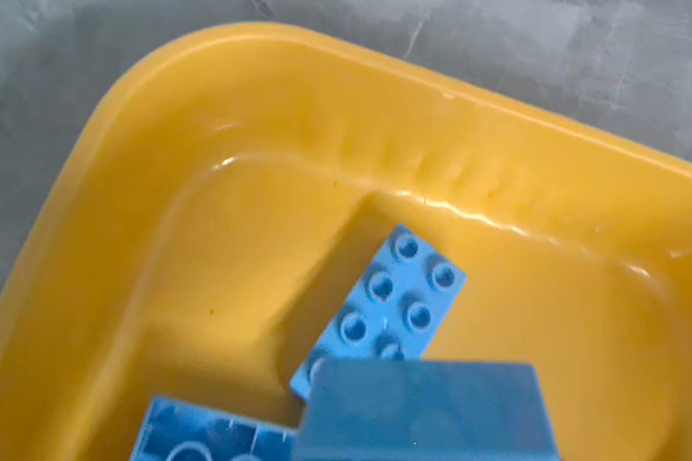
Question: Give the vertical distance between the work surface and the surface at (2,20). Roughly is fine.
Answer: 0 cm

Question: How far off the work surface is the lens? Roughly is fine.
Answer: 23 cm

